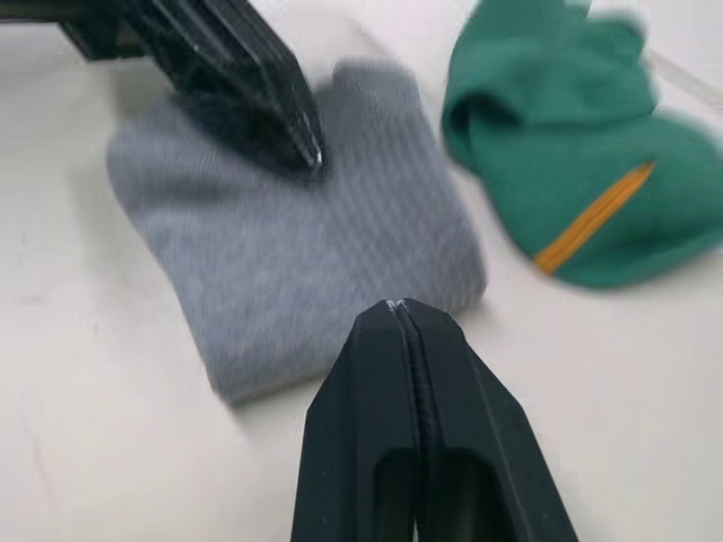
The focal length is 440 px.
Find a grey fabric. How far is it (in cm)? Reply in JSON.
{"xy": [272, 259], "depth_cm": 12.2}
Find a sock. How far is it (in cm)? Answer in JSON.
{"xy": [603, 186], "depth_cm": 14.5}
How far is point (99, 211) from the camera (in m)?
0.149
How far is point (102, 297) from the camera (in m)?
0.132
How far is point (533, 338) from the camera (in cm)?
13.3
